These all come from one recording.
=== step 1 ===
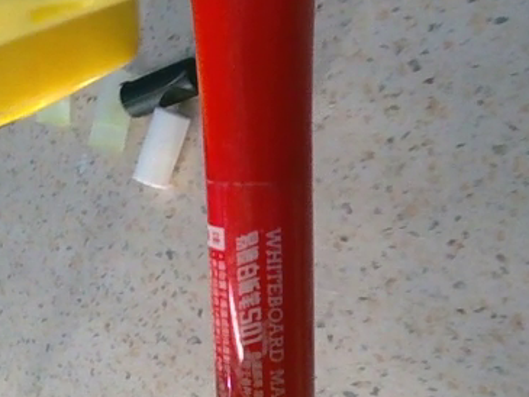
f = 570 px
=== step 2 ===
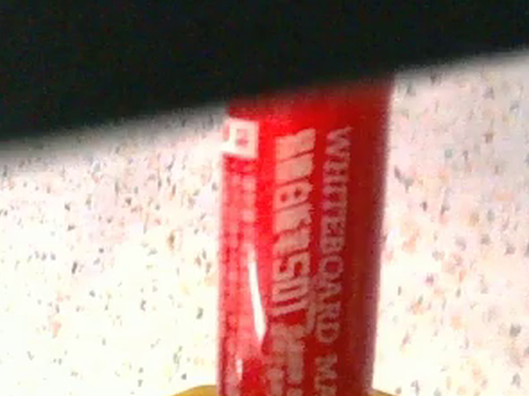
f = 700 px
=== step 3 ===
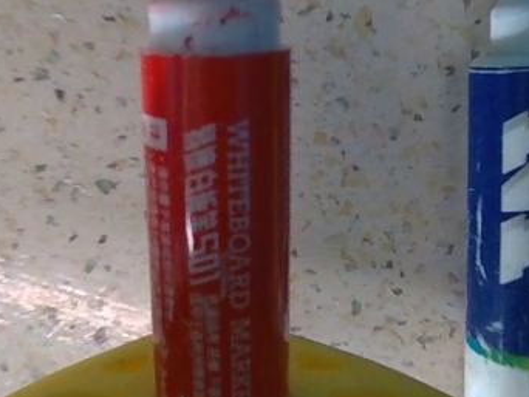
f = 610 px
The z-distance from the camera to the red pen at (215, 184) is 5.6 cm.
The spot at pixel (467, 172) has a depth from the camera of 10.8 cm.
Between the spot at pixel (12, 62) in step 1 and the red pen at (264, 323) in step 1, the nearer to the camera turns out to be the red pen at (264, 323) in step 1.
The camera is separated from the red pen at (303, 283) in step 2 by 5.8 cm.
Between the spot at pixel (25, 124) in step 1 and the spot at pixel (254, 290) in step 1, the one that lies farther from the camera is the spot at pixel (25, 124) in step 1.
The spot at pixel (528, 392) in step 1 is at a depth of 16.1 cm.
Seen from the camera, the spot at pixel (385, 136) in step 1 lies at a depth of 19.4 cm.
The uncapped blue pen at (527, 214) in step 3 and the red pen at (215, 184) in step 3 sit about 6.4 cm from each other.
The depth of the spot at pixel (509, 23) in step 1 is 17.5 cm.
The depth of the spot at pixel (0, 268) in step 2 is 27.9 cm.
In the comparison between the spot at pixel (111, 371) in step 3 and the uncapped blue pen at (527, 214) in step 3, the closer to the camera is the spot at pixel (111, 371) in step 3.
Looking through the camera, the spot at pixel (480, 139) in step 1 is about 17.6 cm away.
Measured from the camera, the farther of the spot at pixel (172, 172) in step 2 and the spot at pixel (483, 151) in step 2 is the spot at pixel (172, 172) in step 2.
